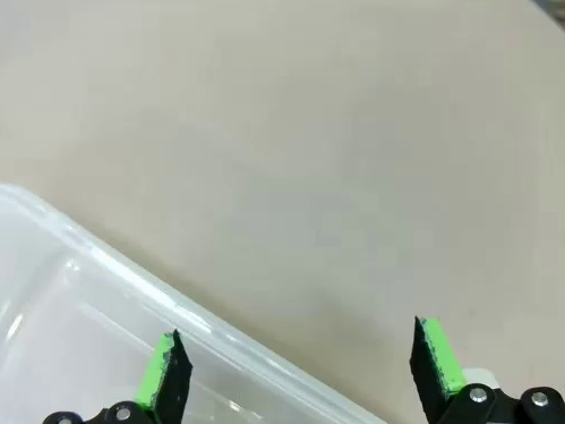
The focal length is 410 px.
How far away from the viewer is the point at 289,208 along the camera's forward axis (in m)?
0.249

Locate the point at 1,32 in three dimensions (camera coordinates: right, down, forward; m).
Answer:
(-0.217, -0.143, 0.244)

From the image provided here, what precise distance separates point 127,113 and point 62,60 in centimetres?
7.0

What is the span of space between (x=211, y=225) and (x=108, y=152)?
0.081 meters

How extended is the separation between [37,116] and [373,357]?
0.888 feet

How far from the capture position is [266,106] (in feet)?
0.844

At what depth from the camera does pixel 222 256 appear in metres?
0.239

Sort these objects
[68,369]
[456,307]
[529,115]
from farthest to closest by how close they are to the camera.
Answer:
[529,115], [456,307], [68,369]

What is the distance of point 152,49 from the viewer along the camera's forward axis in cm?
25.5

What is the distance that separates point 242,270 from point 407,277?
0.340 ft

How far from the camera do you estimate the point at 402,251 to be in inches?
9.98

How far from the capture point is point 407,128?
268 mm

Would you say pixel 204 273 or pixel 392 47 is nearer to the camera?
pixel 204 273

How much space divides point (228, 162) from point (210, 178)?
0.015 m

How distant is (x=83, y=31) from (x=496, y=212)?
1.060ft

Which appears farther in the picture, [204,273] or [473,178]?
[473,178]

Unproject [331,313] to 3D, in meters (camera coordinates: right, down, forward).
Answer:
(0.029, 0.061, 0.241)

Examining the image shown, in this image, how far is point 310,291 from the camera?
0.242m

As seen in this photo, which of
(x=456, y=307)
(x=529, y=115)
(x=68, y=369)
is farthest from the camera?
(x=529, y=115)

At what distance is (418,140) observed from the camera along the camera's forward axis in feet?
0.878

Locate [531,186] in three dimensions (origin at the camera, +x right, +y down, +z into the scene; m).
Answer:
(0.191, -0.022, 0.276)

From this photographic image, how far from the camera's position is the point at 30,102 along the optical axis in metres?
0.239
